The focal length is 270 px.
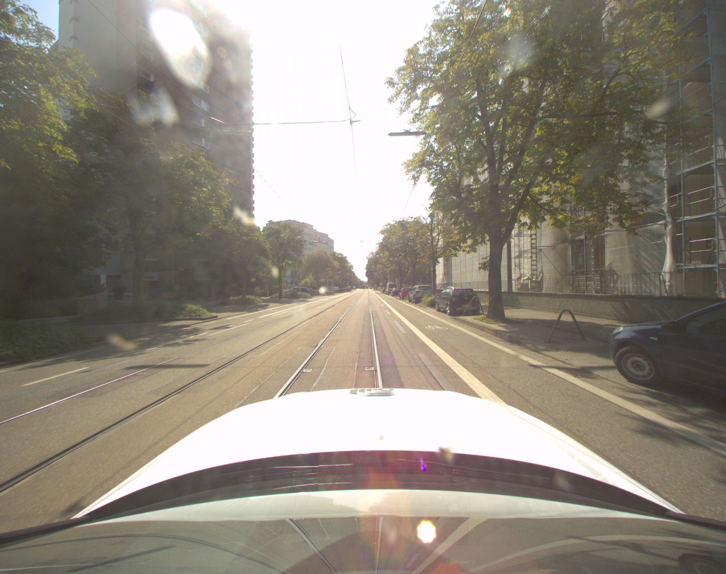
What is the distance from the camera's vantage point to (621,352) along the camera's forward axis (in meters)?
4.57

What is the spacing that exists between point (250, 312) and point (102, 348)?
1087cm

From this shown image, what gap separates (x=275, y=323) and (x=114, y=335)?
215 inches

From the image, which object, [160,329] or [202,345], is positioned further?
[160,329]

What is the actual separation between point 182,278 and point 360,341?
38373 mm

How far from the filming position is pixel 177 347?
7.24m

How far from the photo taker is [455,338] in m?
7.94

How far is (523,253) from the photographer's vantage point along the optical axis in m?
23.5

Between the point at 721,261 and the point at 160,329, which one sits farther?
the point at 721,261

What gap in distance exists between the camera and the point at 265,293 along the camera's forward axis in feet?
140

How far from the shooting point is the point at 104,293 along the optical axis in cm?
2561

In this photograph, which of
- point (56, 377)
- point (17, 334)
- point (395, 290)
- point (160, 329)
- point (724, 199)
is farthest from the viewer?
point (395, 290)

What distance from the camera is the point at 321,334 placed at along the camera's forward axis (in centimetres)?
871

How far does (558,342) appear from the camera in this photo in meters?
7.16

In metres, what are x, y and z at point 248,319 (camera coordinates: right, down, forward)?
(-6.17, 1.71, 14.00)

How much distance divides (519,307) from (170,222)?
63.1 ft

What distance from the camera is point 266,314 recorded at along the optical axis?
52.8 ft

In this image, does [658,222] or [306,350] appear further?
[658,222]

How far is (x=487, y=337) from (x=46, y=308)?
2465 cm

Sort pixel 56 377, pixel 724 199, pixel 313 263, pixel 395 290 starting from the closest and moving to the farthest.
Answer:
1. pixel 56 377
2. pixel 724 199
3. pixel 395 290
4. pixel 313 263

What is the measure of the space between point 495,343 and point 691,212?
13.2 m

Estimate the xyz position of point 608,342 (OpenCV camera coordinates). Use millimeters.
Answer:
(4439, 1041, 5010)

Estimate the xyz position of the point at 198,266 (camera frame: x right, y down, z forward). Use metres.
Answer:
(-20.85, -2.30, 33.37)
